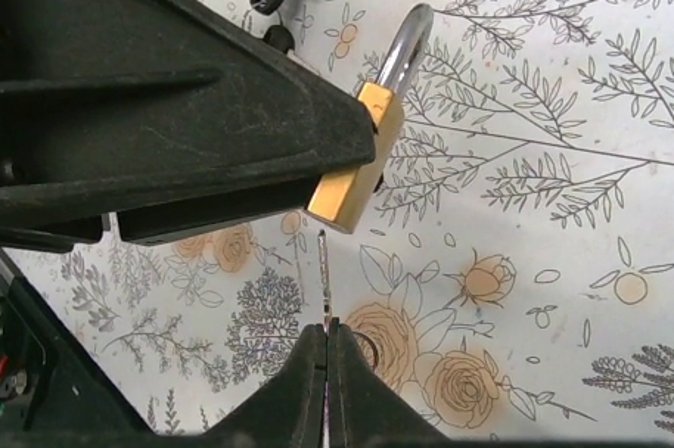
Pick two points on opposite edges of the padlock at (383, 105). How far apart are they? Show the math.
Physical span ~ 5.4 cm
Edge pixels: (329, 224), (428, 7)
Span in pixels = sqrt((428 - 329)**2 + (224 - 7)**2) = 239 px
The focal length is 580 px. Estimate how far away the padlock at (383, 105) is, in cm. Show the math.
Depth = focal length * physical span / span in pixels = 580 * 5.4 / 239 = 13.1 cm
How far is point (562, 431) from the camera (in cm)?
17.8
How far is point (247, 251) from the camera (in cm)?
29.1
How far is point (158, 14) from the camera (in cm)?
12.1
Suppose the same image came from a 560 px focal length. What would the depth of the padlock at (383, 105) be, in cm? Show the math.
Depth = focal length * physical span / span in pixels = 560 * 5.4 / 239 = 12.7 cm
